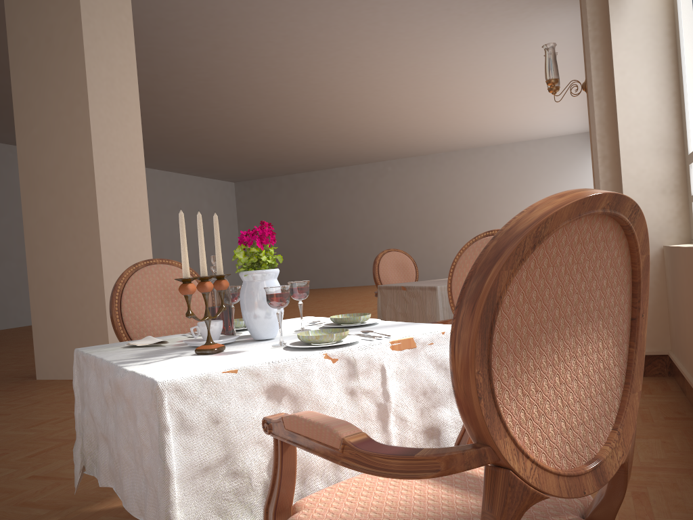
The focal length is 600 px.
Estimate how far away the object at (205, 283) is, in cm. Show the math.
Edges: (181, 211), (218, 352)
True span ≈ 33.0 cm
Apparent span = √((218 − 181)² + (352 − 211)²) = 146 px
Distance = focal length × true span ÷ apparent span = 600 × 33.0 ÷ 146 = 135.6 cm
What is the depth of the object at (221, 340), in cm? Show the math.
Edges: (183, 340), (239, 336)
True span ≈ 14.1 cm
Apparent span = √((239 − 183)² + (340 − 336)²) = 56 px
Distance = focal length × true span ÷ apparent span = 600 × 14.1 ÷ 56 = 151.1 cm
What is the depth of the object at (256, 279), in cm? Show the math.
Edges: (253, 228), (271, 339)
True span ≈ 28.3 cm
Apparent span = √((271 − 253)² + (339 − 228)²) = 112 px
Distance = focal length × true span ÷ apparent span = 600 × 28.3 ÷ 112 = 151.6 cm
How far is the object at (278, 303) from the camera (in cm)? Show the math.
Edges: (277, 286), (284, 346)
True span ≈ 13.8 cm
Apparent span = √((284 − 277)² + (346 − 286)²) = 60 px
Distance = focal length × true span ÷ apparent span = 600 × 13.8 ÷ 60 = 138.0 cm
